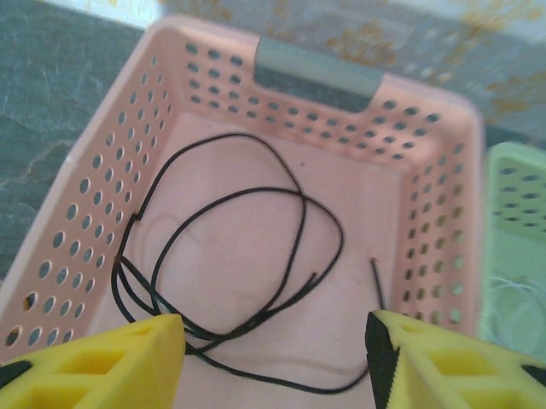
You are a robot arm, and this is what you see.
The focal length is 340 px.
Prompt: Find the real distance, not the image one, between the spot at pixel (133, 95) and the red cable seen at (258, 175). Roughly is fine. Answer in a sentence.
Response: I don't see the red cable anywhere in the frame.

Prompt: whats closer to the camera the spot at pixel (239, 386) or the spot at pixel (397, 180)
Answer in a sentence.
Response: The spot at pixel (239, 386) is in front.

Prompt: does the camera sit more than 8 cm from the pink basket seen at (102, 169)
Response: Yes

Prompt: Estimate the distance from the camera to the spot at pixel (369, 279). Roughly is fine. Answer in a sentence.
Response: The camera is 24 cm from the spot at pixel (369, 279).

